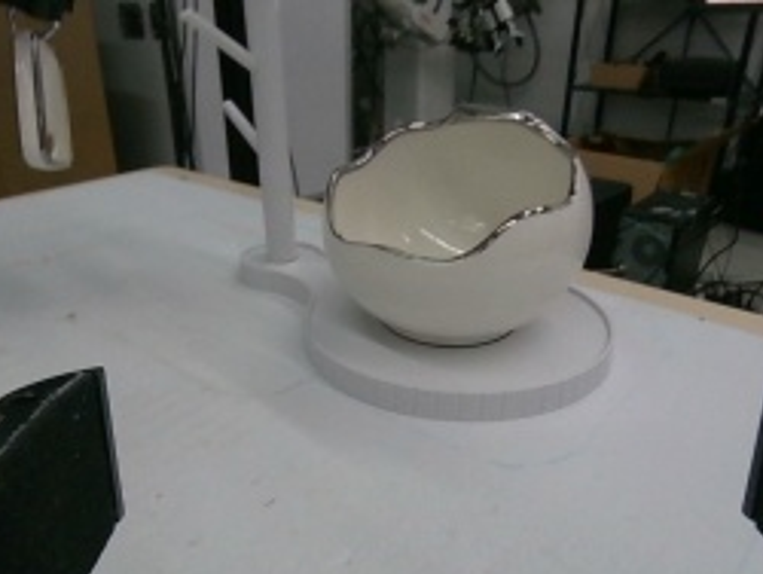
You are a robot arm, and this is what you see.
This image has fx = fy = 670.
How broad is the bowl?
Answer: 4.9 in, roughly.
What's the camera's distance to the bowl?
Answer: Somewhere near 14.9 in.
